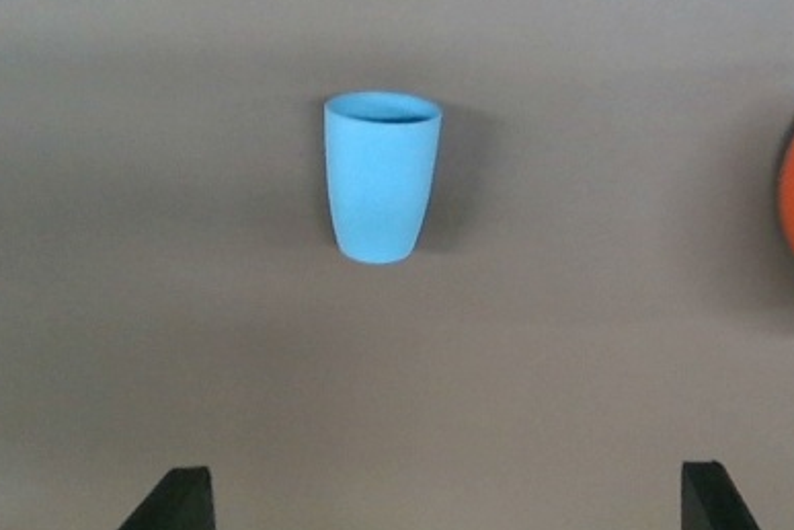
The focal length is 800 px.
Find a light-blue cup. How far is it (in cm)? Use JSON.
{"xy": [380, 136], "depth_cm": 51.2}
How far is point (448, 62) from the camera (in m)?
0.567
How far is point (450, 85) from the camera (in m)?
0.571
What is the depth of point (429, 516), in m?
0.676
